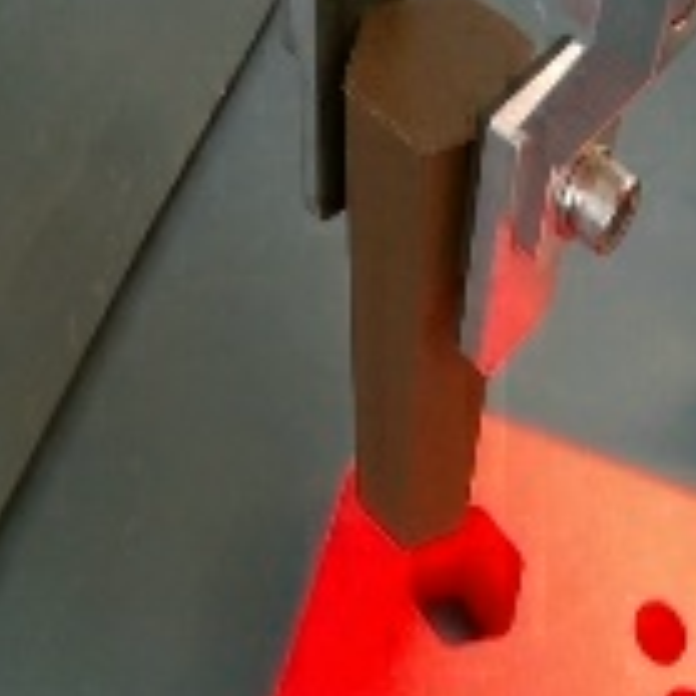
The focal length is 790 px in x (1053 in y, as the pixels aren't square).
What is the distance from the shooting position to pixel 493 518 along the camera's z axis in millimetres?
235

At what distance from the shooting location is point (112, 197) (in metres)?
0.34

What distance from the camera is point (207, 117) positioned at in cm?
38.6

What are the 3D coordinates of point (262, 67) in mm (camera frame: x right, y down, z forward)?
(-44, -109, 417)

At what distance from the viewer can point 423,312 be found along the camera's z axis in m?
0.14

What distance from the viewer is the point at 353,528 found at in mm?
234

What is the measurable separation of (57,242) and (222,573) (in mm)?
122

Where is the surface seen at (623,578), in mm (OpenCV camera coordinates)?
(81, 51, 225)

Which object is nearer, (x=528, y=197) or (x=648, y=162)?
(x=528, y=197)

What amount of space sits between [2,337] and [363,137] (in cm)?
21.2

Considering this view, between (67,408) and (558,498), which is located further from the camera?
(67,408)

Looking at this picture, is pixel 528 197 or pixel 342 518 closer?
pixel 528 197

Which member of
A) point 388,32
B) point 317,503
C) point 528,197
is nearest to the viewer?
point 528,197

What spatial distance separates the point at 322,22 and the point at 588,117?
0.05 meters

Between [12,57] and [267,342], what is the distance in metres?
0.13

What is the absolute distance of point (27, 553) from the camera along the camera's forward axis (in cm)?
28.2

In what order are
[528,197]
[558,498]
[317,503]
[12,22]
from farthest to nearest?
[12,22], [317,503], [558,498], [528,197]

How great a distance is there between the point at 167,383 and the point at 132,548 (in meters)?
0.06

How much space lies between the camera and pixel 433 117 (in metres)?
0.12

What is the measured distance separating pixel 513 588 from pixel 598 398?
10.5 cm

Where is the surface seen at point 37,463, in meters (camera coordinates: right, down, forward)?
(-0.118, 0.033, 0.301)

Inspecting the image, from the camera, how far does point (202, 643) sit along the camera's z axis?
0.27 meters

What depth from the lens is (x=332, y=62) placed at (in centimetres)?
13.4
